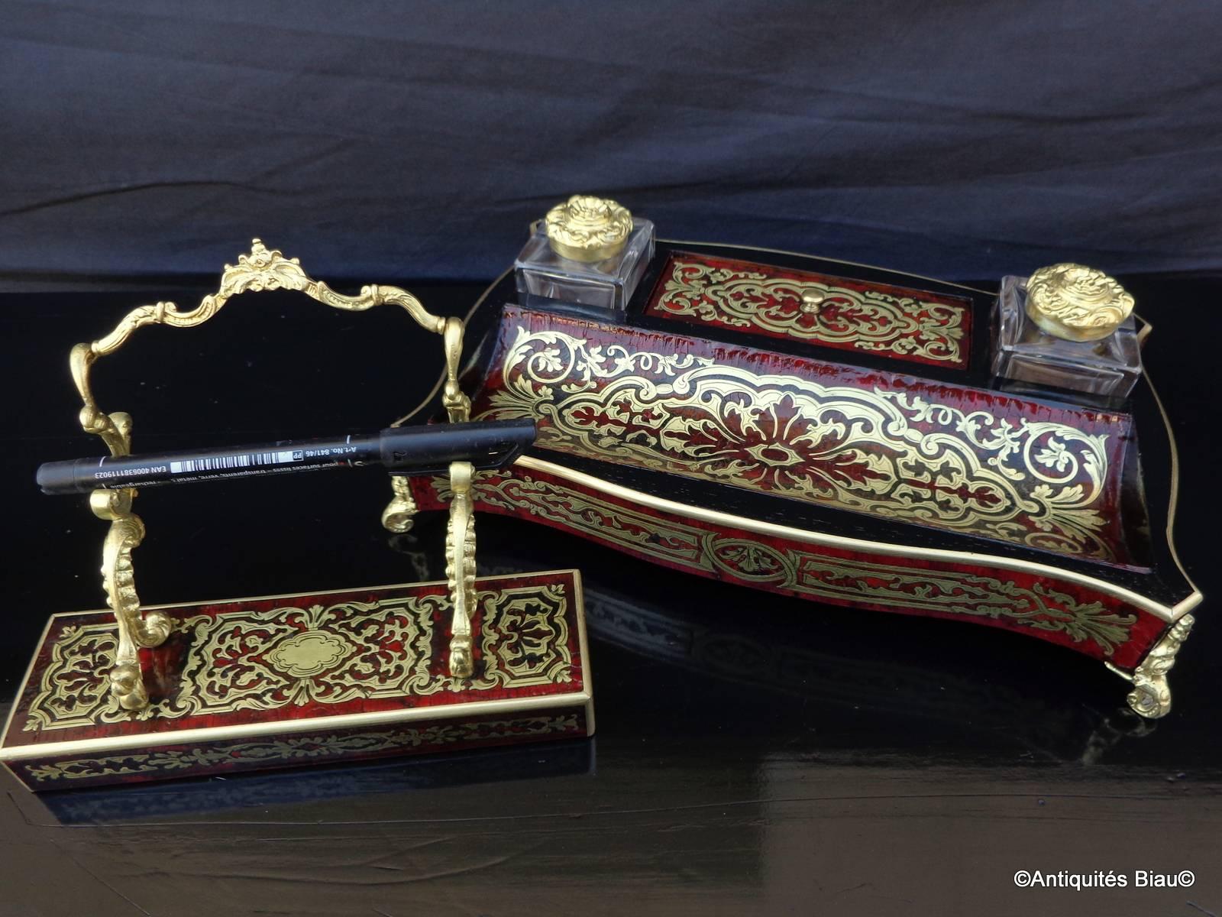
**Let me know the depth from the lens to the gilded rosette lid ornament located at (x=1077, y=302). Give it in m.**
0.554 metres.

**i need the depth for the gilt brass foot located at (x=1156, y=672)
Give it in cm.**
52.0 centimetres.

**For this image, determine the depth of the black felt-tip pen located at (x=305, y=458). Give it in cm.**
49.2 centimetres.

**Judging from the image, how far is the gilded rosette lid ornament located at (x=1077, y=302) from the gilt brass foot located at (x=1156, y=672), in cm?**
12.5 centimetres.

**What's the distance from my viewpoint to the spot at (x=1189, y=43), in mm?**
634 millimetres.

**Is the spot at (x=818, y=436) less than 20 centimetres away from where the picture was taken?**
No.

